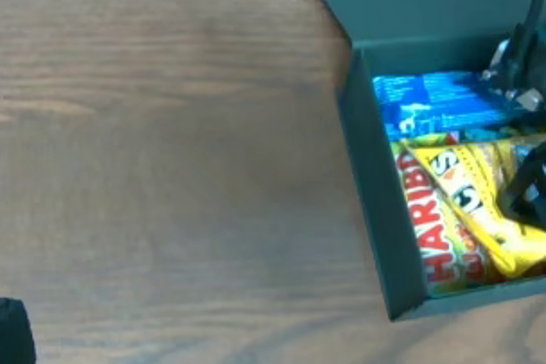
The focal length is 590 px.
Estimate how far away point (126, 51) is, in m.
0.488
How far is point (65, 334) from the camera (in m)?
0.383
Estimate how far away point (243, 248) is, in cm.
42.2
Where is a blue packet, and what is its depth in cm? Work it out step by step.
Location: (440, 103)
Edge pixels: (446, 72), (453, 129)
Size in pixels = √((453 - 446)² + (129 - 72)²) = 57 px
Physical size ≈ 4.5 cm
Distance = focal length × physical size / size in pixels = 590 × 4.5 / 57 = 46.6 cm
